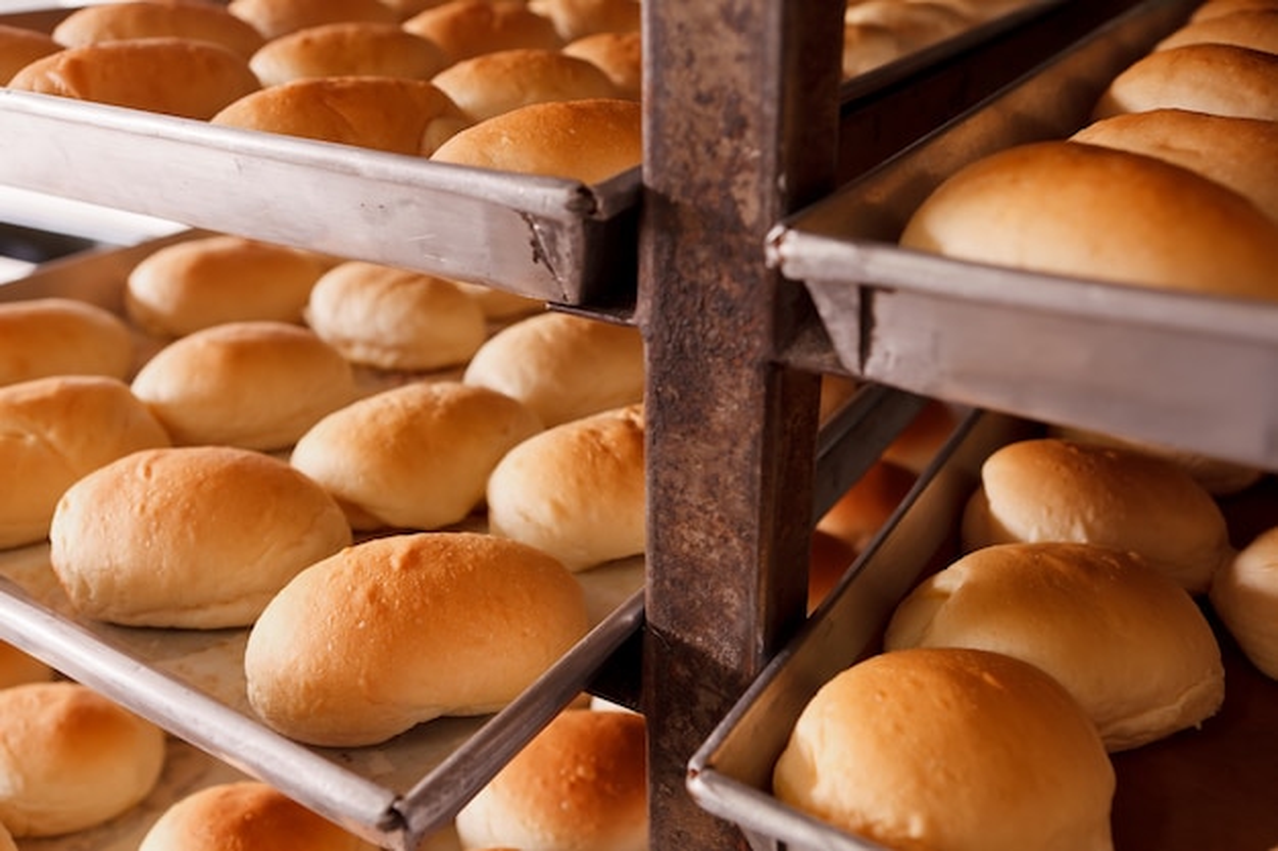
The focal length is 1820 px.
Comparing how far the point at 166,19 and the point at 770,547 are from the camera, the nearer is the point at 770,547.
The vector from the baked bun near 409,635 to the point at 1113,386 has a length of 24.9cm.
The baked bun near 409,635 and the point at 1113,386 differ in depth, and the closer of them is the point at 1113,386.
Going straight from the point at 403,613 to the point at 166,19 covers 28.1cm.
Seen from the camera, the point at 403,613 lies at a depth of 58.4cm.
